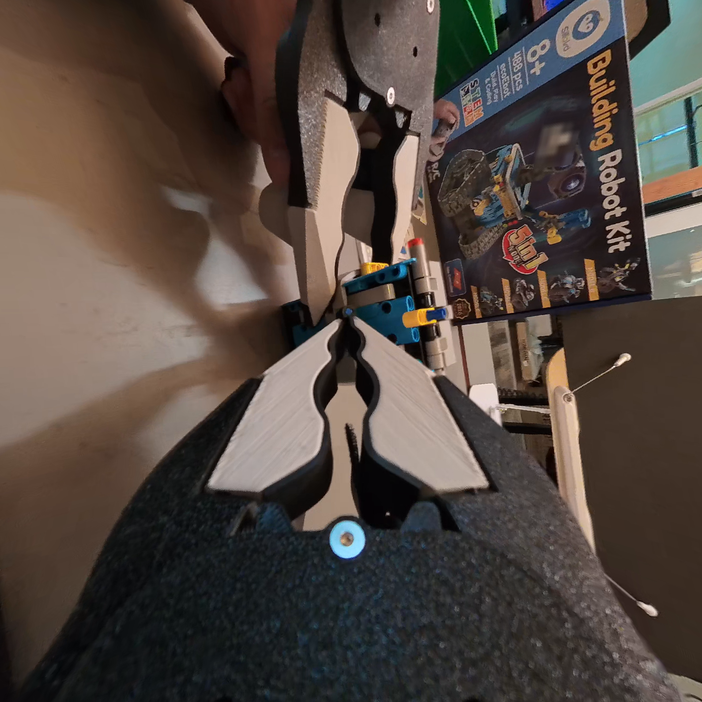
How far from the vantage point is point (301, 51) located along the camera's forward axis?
0.10m

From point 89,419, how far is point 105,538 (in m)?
0.05

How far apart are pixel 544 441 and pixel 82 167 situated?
371.9 cm

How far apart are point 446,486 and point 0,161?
19.8 cm

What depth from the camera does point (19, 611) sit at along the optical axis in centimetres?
10.9

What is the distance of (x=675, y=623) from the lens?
1.125 ft

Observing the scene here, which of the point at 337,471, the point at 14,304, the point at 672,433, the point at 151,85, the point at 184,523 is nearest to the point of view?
the point at 184,523

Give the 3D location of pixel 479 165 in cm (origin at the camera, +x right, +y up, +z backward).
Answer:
(17.2, 24.9, -39.4)

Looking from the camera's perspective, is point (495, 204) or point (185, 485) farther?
point (495, 204)

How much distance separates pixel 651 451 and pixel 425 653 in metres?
0.49

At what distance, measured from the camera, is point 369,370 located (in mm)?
100

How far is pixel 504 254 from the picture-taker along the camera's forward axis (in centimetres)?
39.6

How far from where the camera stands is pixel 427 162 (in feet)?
1.44

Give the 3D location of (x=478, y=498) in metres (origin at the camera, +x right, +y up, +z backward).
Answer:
(0.027, -0.031, -0.062)

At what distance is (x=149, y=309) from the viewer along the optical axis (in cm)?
15.2

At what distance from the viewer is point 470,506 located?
0.06 metres

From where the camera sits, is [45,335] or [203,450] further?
[45,335]
